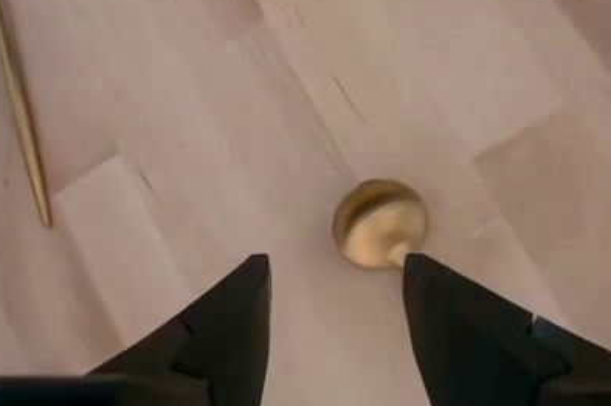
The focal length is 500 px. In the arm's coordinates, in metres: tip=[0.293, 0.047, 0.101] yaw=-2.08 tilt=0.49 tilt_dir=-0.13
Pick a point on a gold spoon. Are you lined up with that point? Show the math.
Gold spoon: pixel (382, 214)
Where the gripper would land: (371, 253)
Gap right in the image ≈ 0.005 m
Gap up in the image ≈ 0.016 m
Image right, in the arm's axes = (cos(yaw), sin(yaw)) = (cos(-2.08), sin(-2.08)) = (-0.487, -0.873)
Image up, in the arm's axes = (-sin(yaw), cos(yaw)) = (0.873, -0.487)
Move = gap right * image right + gap up * image up = 0.005 * (-0.487, -0.873) + 0.016 * (0.873, -0.487) = (0.012, -0.012) m
New position = tip + move = (0.293, 0.047) + (0.012, -0.012) = (0.305, 0.035) m
Distance to move = sqrt(0.012^2 + (-0.012)^2) = 0.017 m
Lined up (within 0.02 m)? 0.017 < 0.02, so yes
